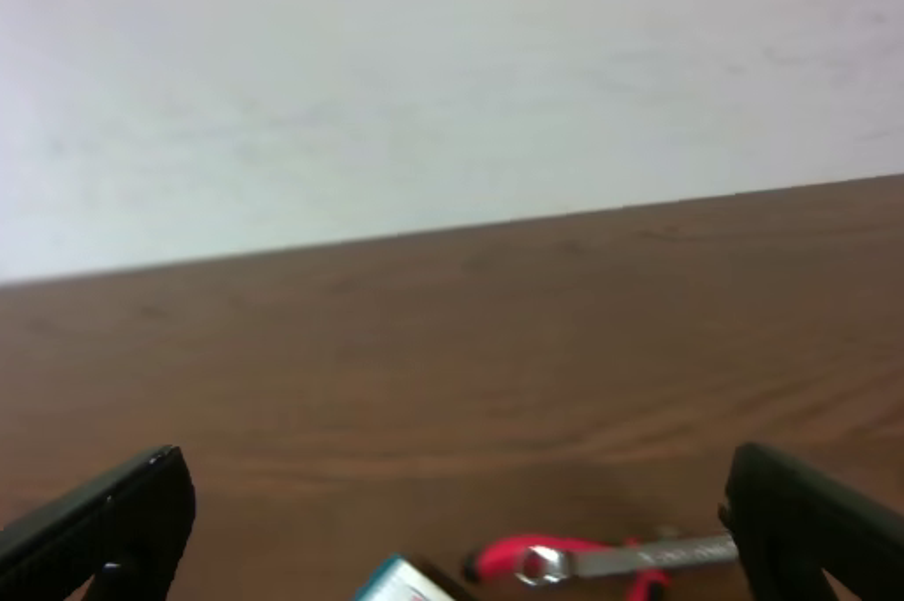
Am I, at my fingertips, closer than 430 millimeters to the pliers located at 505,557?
yes
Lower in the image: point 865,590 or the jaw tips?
point 865,590
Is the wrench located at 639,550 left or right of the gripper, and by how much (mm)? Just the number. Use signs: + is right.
85
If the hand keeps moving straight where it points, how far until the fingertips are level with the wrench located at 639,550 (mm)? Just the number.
110
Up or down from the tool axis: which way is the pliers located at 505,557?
down
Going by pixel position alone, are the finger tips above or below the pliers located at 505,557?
above
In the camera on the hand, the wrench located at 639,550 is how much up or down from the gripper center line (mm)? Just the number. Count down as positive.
144
